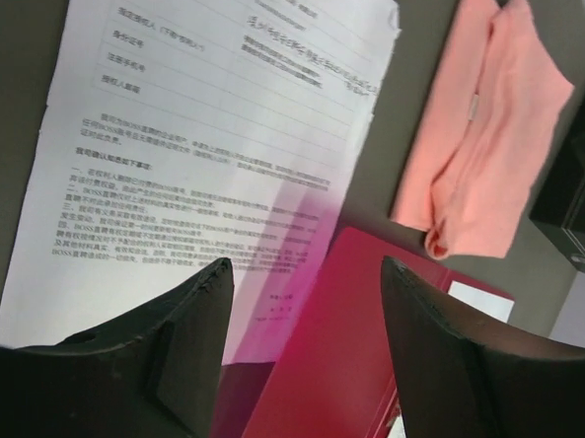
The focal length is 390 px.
Operator: Depth check: is pixel column 468, row 204 in front of the sheet seen at column 200, row 148 from the camera's point of view? Yes or no?
Robot: no
Operator: Now determine: pixel column 263, row 255 or pixel column 79, row 4, which is farther from the camera? Answer in a sentence.
Robot: The more distant is pixel column 263, row 255.
Operator: Can you tell how much farther the camera is from pixel column 351, row 386 than from pixel column 158, row 368? Roughly is fine. Tell me briefly.
Robot: Roughly 32 centimetres farther from the camera.
Operator: Checking: how far is pixel column 257, row 238 from my camera right now? Roughly is fine. Answer in a sentence.
Robot: The depth is 28 centimetres.
Operator: What depth would a depth sensor at the camera report for pixel column 34, row 157? Roughly is fine. Tell me briefly.
Robot: Roughly 19 centimetres.
Operator: Measure pixel column 263, row 255 to the sheet seen at column 200, row 148, straight line. Roughly is fine. Answer in a sentence.
Robot: I'd say 9 centimetres.
Operator: From pixel column 79, row 4, how far is pixel column 34, row 157? Roughly is fine. Answer in a sentence.
Robot: I get 7 centimetres.
